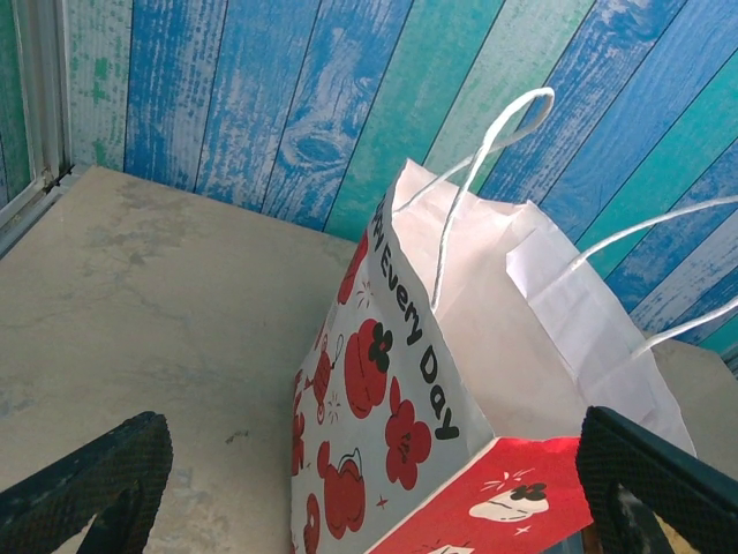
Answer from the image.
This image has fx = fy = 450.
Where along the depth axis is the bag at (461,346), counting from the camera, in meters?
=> I'd estimate 0.391 meters.
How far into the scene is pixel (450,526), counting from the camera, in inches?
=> Its depth is about 9.0 inches.
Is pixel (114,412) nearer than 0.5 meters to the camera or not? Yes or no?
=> Yes
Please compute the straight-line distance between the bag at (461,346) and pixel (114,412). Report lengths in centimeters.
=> The distance is about 29.8 centimeters.
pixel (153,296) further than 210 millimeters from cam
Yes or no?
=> Yes
